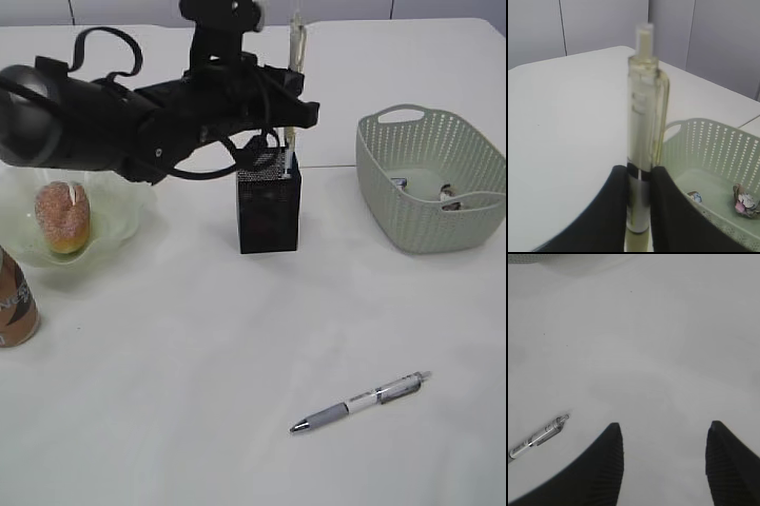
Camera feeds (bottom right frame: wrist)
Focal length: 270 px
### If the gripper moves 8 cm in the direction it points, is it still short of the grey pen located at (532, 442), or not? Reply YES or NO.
YES

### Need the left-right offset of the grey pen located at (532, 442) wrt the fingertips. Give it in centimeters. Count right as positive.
-15.7

